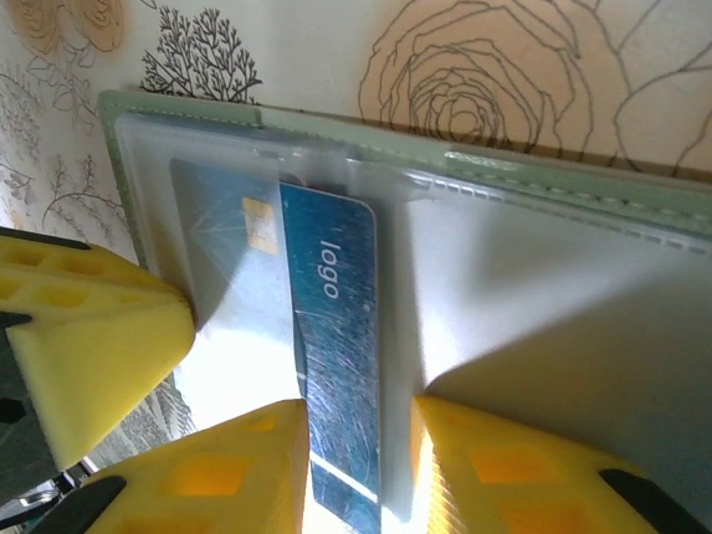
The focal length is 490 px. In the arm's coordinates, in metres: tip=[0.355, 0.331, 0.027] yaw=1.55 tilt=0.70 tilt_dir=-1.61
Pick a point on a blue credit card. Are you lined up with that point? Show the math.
Blue credit card: pixel (332, 312)
Where the gripper would land if it went straight down: (377, 404)
Offset right in the picture: about -0.010 m
Offset up in the picture: about 0.019 m
Picture right, in the arm's axes = (cos(yaw), sin(yaw)) = (cos(1.55), sin(1.55)) = (0.021, 1.000)
Picture up, in the arm's axes = (-sin(yaw), cos(yaw)) = (-1.000, 0.021)
Move = offset right * picture right + offset up * picture up = -0.010 * (0.021, 1.000) + 0.019 * (-1.000, 0.021) = (-0.019, -0.010) m
Goal = tip + move = (0.355, 0.331) + (-0.019, -0.010) = (0.336, 0.321) m
Length of the move = sqrt((-0.019)^2 + (-0.010)^2) = 0.021 m
Lined up (within 0.02 m)? 0.021 >= 0.02, so no
